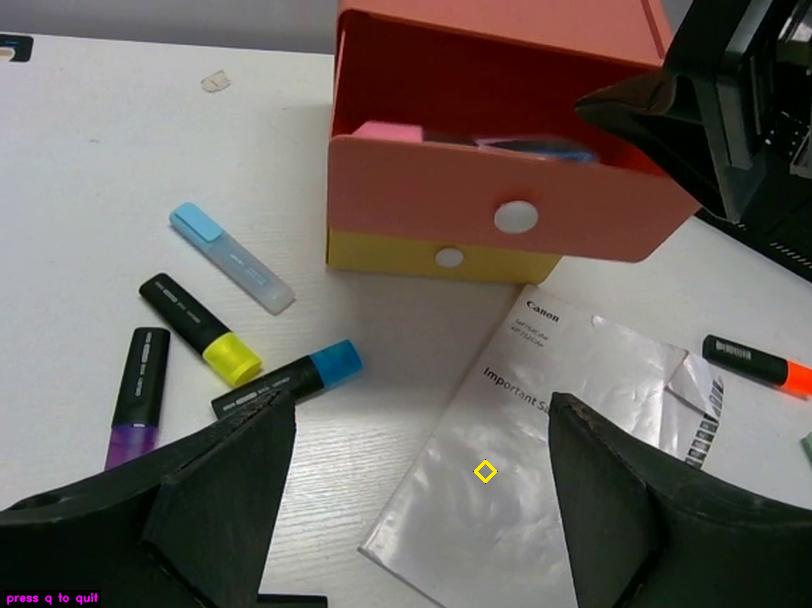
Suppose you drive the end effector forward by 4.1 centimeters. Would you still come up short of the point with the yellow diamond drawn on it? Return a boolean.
true
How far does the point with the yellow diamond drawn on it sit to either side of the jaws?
3.8 centimeters right, approximately.
